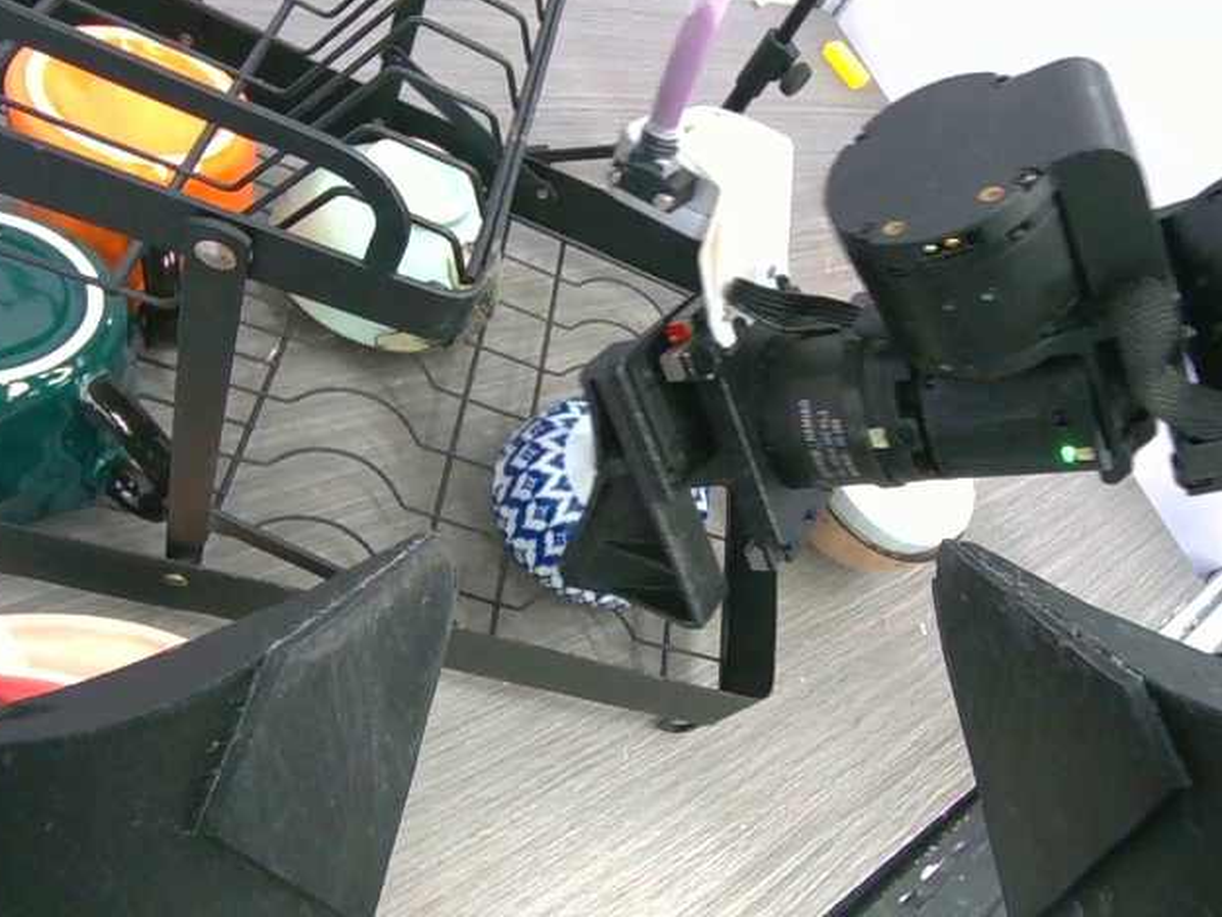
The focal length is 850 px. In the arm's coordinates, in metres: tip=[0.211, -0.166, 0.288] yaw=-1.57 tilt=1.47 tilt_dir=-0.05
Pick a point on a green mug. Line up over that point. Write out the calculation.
Green mug: pixel (18, 435)
Going straight down, the gripper lands at: (379, 814)
Gap right in the image ≈ -0.152 m
Gap up in the image ≈ 0.090 m
Image right, in the arm's axes = (cos(yaw), sin(yaw)) = (cos(-1.57), sin(-1.57)) = (0.001, -1.000)
Image up, in the arm's axes = (-sin(yaw), cos(yaw)) = (1.000, 0.001)
Move = gap right × image right + gap up × image up = -0.152 × (0.001, -1.000) + 0.090 × (1.000, 0.001) = (0.090, 0.152) m
Goal = tip + move = (0.211, -0.166) + (0.090, 0.152) = (0.301, -0.014) m
Distance to move = √(0.090² + 0.152²) = 0.177 m
Lined up before moving (within 0.02 m)? 0.177 ≥ 0.02, so no
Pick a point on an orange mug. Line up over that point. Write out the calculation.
Orange mug: pixel (51, 89)
Going straight down, the gripper lands at: (379, 814)
Gap right in the image ≈ -0.187 m
Gap up in the image ≈ 0.217 m
Image right, in the arm's axes = (cos(yaw), sin(yaw)) = (cos(-1.57), sin(-1.57)) = (0.001, -1.000)
Image up, in the arm's axes = (-sin(yaw), cos(yaw)) = (1.000, 0.001)
Move = gap right × image right + gap up × image up = -0.187 × (0.001, -1.000) + 0.217 × (1.000, 0.001) = (0.217, 0.187) m
Goal = tip + move = (0.211, -0.166) + (0.217, 0.187) = (0.428, 0.021) m
Distance to move = √(0.217² + 0.187²) = 0.286 m
Lined up before moving (within 0.02 m)? 0.286 ≥ 0.02, so no
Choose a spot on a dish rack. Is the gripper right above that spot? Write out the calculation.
Dish rack: pixel (335, 437)
Going straight down, the gripper lands at: (379, 814)
Gap right in the image ≈ -0.057 m
Gap up in the image ≈ 0.163 m
Image right, in the arm's axes = (cos(yaw), sin(yaw)) = (cos(-1.57), sin(-1.57)) = (0.001, -1.000)
Image up, in the arm's axes = (-sin(yaw), cos(yaw)) = (1.000, 0.001)
Move = gap right × image right + gap up × image up = -0.057 × (0.001, -1.000) + 0.163 × (1.000, 0.001) = (0.163, 0.057) m
Goal = tip + move = (0.211, -0.166) + (0.163, 0.057) = (0.374, -0.109) m
Distance to move = √(0.163² + 0.057²) = 0.173 m
Lined up (within 0.02 m)? 0.173 ≥ 0.02, so no
